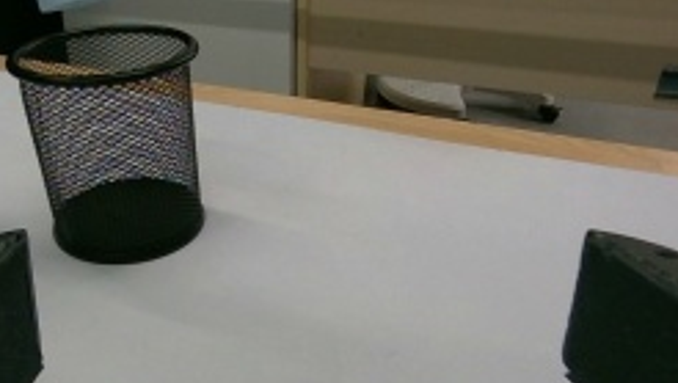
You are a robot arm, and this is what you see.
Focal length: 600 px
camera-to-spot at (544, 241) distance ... 33.1cm
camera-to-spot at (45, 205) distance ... 33.4cm
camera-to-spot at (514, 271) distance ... 30.5cm
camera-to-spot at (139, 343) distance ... 24.0cm
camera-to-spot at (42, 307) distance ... 25.5cm
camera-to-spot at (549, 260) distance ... 31.5cm
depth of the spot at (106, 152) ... 26.1cm
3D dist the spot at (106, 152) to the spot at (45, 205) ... 10.3cm
